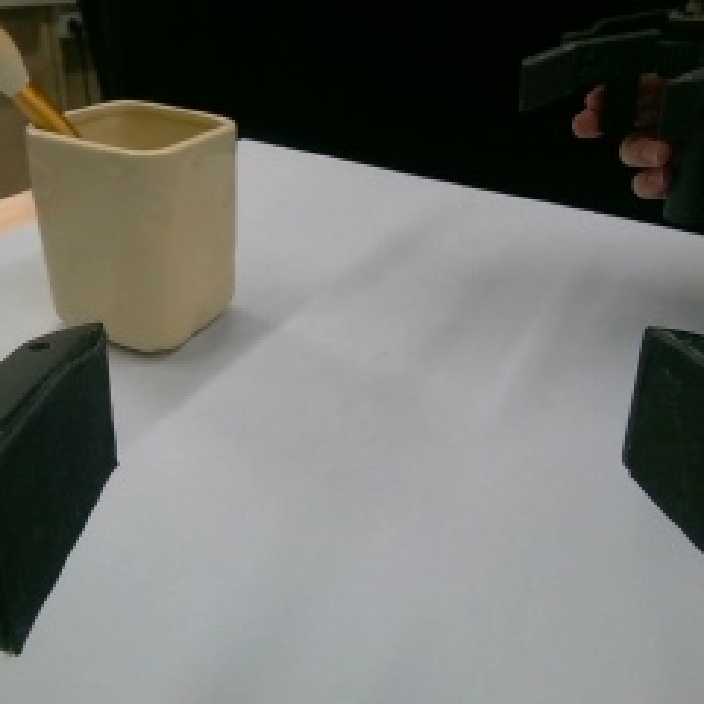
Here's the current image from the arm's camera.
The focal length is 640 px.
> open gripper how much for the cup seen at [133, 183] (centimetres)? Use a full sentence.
A grasp on the cup seen at [133, 183] requires a jaw opening of about 9.7 cm.
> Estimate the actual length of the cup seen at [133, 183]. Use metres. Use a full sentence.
The length of the cup seen at [133, 183] is about 0.138 m.
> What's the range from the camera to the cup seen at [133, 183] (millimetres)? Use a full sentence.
Relative to the camera, the cup seen at [133, 183] sits at a depth of 285 mm.
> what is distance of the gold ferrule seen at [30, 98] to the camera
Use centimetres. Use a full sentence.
The gold ferrule seen at [30, 98] appears at a camera distance of 29.4 cm.
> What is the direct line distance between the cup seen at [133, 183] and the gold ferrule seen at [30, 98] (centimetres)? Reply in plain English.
Straight-line distance, the cup seen at [133, 183] to the gold ferrule seen at [30, 98]: 6.6 cm.
